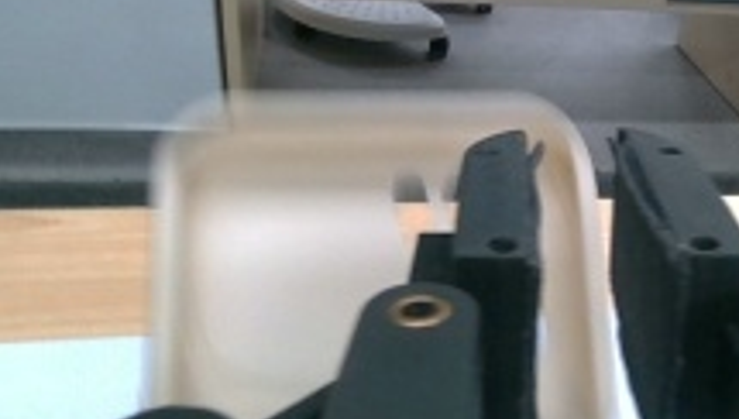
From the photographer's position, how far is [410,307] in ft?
0.242

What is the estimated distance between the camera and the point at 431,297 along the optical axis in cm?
7.4

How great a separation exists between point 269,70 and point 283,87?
0.299ft

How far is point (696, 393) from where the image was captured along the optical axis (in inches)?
2.92

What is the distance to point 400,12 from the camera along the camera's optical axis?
1.810 meters

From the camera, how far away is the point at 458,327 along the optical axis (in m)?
0.068

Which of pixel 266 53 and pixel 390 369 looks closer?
pixel 390 369

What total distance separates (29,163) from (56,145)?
5.6 cm

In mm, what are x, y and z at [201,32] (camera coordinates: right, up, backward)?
(-277, 300, -1300)

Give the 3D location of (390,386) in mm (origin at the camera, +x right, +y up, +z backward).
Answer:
(2, -14, -62)

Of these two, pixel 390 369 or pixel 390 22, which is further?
pixel 390 22

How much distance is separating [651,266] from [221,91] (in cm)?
134.7

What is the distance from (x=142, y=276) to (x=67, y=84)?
44.49 inches

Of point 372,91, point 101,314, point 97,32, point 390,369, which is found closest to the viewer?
point 390,369

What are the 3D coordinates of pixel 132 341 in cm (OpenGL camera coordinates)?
(-7.7, -4.4, -27.0)

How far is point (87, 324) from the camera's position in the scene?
11.78 inches

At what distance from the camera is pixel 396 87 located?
1728 mm

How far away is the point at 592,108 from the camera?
167.5 centimetres

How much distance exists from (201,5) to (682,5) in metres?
0.882

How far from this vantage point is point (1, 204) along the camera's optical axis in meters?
1.326

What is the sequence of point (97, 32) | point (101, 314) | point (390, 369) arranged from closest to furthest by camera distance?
point (390, 369) < point (101, 314) < point (97, 32)

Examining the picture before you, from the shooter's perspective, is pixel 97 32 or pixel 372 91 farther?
pixel 372 91

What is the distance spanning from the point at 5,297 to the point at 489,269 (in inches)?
11.00
